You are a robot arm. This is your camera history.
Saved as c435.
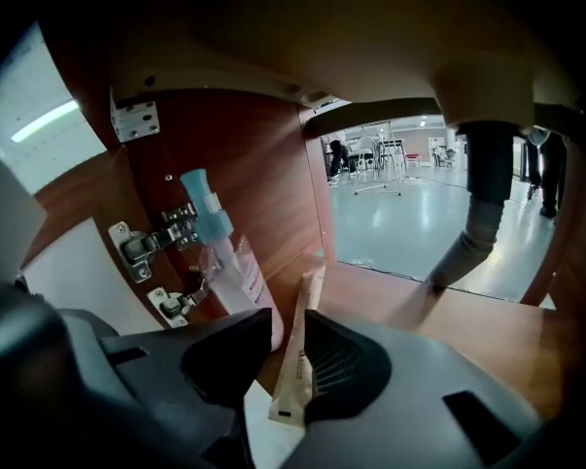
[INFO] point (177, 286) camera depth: 13.5 centimetres.
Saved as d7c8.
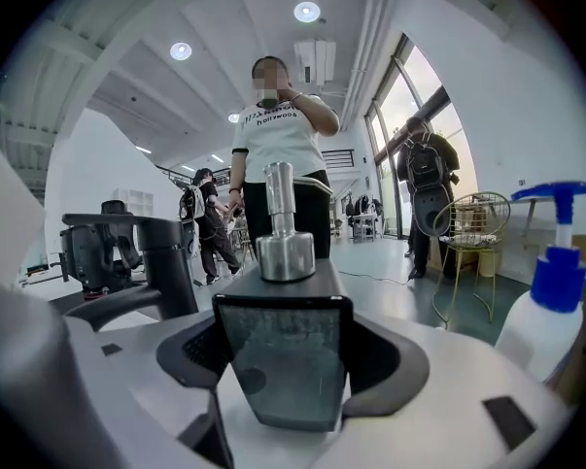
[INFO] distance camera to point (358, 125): 438.0 centimetres.
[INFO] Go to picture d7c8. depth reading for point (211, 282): 176.6 centimetres.
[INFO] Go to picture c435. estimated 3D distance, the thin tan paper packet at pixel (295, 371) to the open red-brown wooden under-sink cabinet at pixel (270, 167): 28.3 centimetres.
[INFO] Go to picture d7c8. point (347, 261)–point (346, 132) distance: 574.0 centimetres.
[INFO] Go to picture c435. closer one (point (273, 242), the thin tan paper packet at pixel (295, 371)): The thin tan paper packet at pixel (295, 371).
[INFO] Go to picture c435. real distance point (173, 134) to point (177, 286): 17.9 centimetres.
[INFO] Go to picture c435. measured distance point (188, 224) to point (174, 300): 8.9 centimetres.
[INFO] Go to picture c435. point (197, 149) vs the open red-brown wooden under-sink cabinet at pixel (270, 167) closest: Point (197, 149).
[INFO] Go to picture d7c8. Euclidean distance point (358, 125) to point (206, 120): 616.1 centimetres.
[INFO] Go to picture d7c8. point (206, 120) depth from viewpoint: 491.0 centimetres.
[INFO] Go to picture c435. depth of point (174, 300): 13.1 centimetres.
